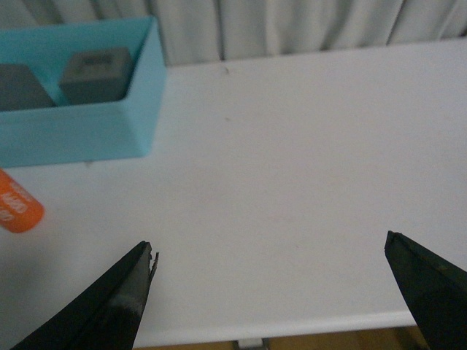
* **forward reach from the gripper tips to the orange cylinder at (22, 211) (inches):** 7.9
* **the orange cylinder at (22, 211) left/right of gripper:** left
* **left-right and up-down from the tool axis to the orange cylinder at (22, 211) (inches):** left by 10.3, then down by 5.4
